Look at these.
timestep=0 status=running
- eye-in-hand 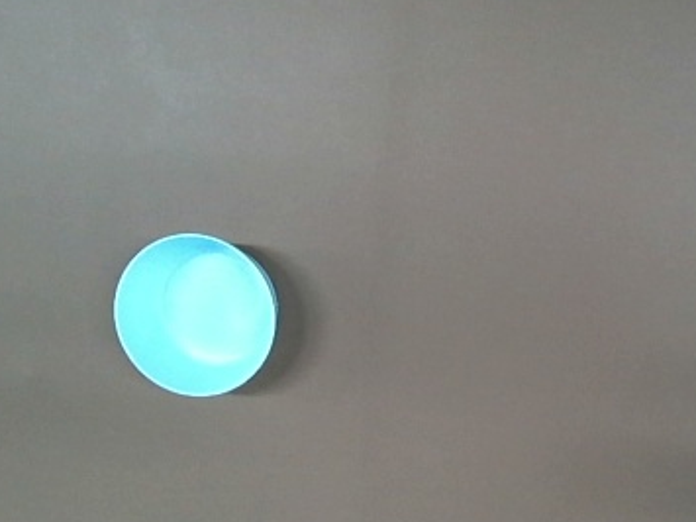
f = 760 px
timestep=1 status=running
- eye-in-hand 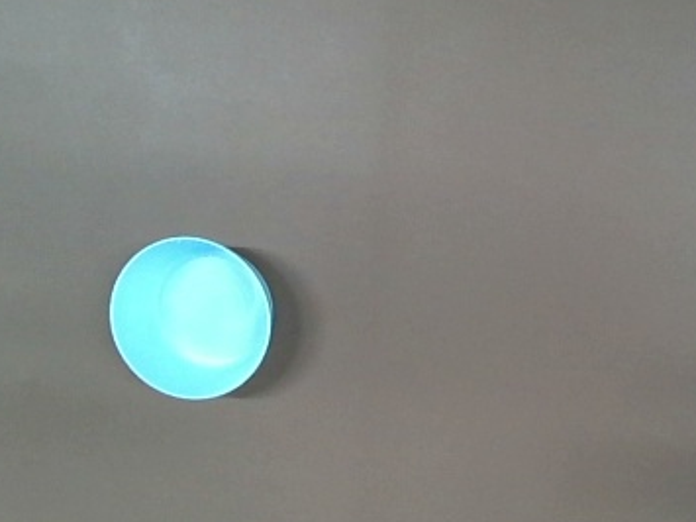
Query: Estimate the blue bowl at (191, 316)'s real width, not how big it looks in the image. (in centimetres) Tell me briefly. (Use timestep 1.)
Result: Probably around 11.6 centimeters.
